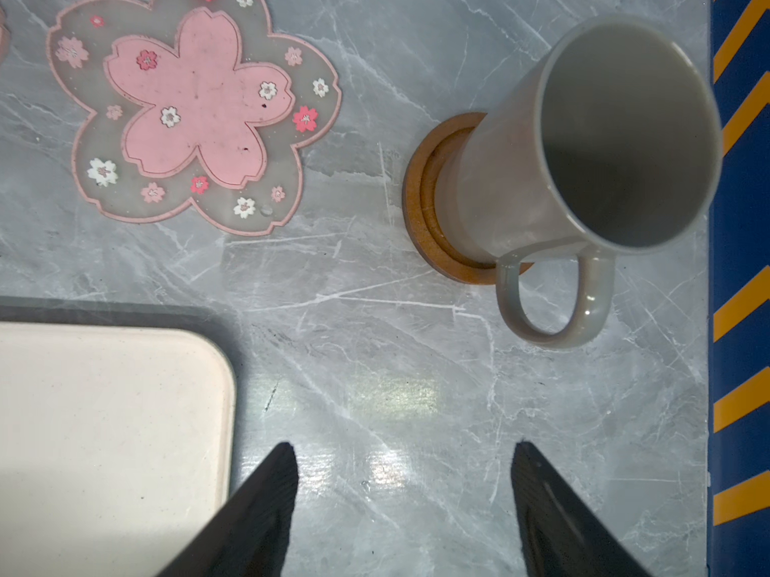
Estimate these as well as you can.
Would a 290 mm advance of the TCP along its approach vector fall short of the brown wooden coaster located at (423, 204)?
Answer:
no
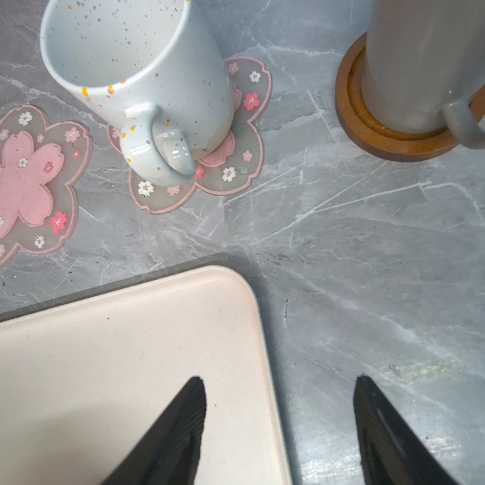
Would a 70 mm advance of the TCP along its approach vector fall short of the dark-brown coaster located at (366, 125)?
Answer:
yes
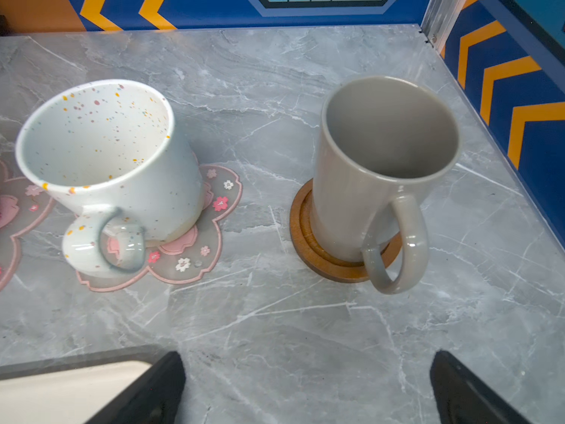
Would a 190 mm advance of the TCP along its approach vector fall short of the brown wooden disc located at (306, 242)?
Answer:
no
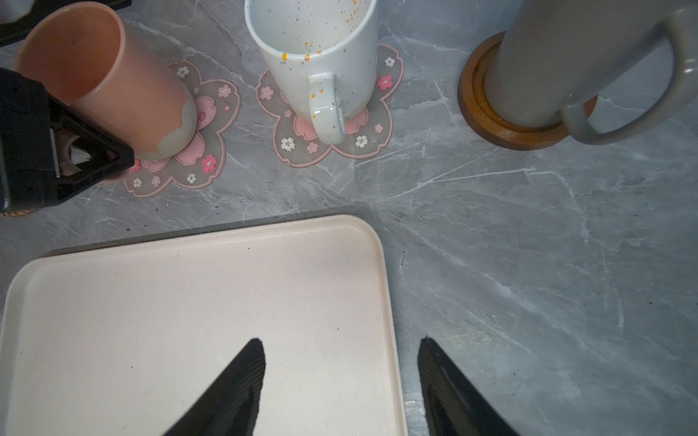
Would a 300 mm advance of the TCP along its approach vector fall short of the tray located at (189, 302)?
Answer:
no
